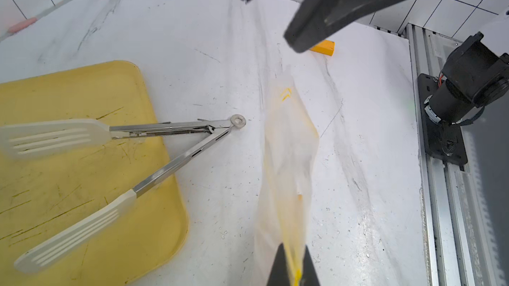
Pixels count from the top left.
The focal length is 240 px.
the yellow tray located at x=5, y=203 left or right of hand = Left
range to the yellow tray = 25.3 cm
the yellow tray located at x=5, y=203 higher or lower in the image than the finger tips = Higher
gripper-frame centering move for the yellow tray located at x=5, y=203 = 30.0 cm to the left and 10.1 cm down
